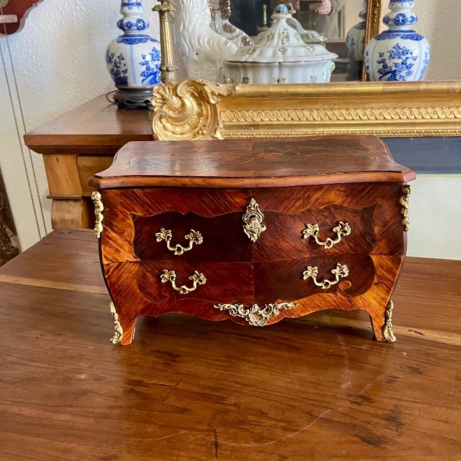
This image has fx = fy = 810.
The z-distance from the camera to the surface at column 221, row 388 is 1.116 m.
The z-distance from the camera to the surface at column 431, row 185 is 1.558 m.
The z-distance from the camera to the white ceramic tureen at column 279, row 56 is 1.579 m.
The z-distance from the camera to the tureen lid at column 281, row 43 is 1.597 m.
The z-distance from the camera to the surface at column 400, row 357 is 1.165 m.
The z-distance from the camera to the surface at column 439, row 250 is 1.608 m.
